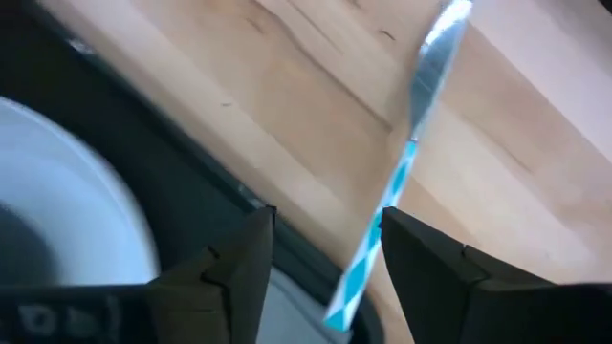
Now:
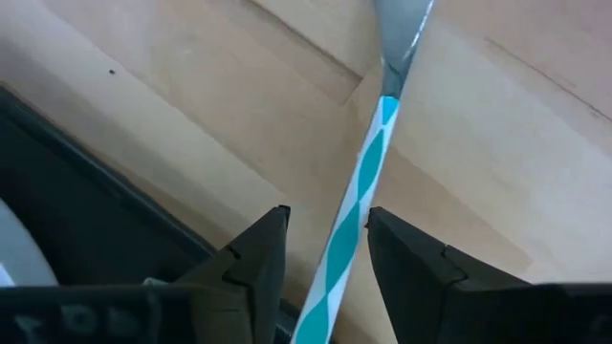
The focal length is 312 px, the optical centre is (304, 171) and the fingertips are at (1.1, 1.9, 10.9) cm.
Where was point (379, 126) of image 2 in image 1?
[408, 159]
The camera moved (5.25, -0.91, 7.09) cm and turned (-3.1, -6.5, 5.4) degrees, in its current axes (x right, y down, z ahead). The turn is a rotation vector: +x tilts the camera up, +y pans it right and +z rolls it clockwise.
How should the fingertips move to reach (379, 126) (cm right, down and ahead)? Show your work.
Same point in image 1: (408, 159)
Lens distortion: small
Corrected for the turn = (408, 159) rotated by (3.1, 6.5, -5.4) degrees = (447, 129)
Parallax in x = 447 − 379 = 68 px
Pixels from centre = 447 − 304 = 143 px
Depth = (focal length × move right − pixels from centre × move ahead) ÷ parallax = (312 × 5.25 − 143 × 7.09) ÷ 68 = (1638 − 1013.87) ÷ 68 = 624.13 ÷ 68 = 9.2 cm
Right of the camera = (x − centre x) × depth ÷ focal length = (379 − 304) × 9.2 ÷ 312 = 2.2 cm
Down from the camera = (y − centre y) × depth ÷ focal length = (126 − 171) × 9.2 ÷ 312 = -1.3 cm
From the fingertips = (right, down, depth) − fingertips = (2.2, -1.3, 9.2) − (1.1, 1.9, 10.9) = (1.1, -3.2, -1.7) cm
Between the fingers? no
